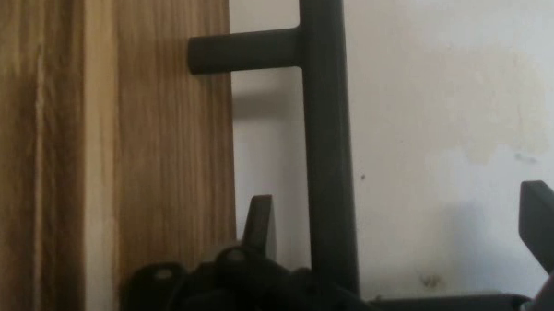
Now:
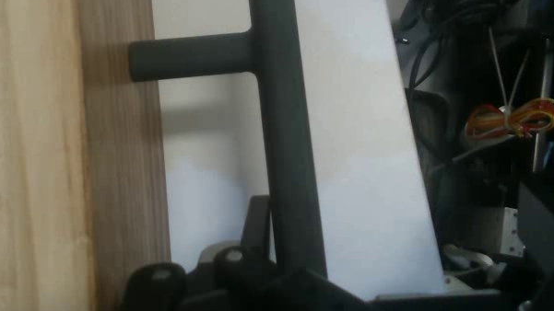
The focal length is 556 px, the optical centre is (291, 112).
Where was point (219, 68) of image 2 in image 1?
moved
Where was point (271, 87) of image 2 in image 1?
moved
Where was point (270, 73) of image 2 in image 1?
moved
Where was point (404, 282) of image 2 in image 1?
out of view
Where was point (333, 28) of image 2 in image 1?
out of view
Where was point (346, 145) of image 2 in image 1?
out of view
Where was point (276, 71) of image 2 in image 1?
moved
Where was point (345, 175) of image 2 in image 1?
out of view
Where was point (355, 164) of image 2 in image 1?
out of view
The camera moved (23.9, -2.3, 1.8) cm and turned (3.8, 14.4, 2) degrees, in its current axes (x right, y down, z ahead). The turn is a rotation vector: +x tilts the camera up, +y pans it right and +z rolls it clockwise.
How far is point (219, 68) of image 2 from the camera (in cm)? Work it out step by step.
Match in image 1: it moved, so can't triangulate
Depth ≈ 17.3 cm
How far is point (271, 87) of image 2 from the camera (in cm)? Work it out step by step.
Match in image 1: it moved, so can't triangulate
Depth ≈ 16.3 cm
